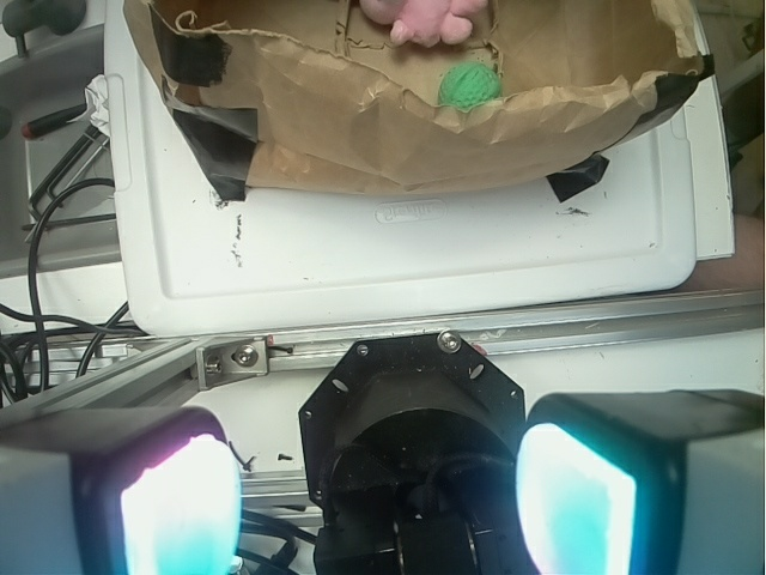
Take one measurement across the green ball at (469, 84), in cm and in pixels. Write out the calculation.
Real span ≈ 3.8 cm
Edges: (438, 99), (494, 73)
Span in pixels = √((494 − 438)² + (99 − 73)²) = 62 px
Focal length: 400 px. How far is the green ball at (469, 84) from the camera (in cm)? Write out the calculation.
Depth = focal length × real span ÷ span in pixels = 400 × 3.8 ÷ 62 = 24.5 cm
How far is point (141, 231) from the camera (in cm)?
28.0
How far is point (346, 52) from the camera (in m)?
0.271
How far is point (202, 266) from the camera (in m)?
0.282
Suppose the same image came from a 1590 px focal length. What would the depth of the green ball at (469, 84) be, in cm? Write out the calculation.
Depth = focal length × real span ÷ span in pixels = 1590 × 3.8 ÷ 62 = 97.5 cm
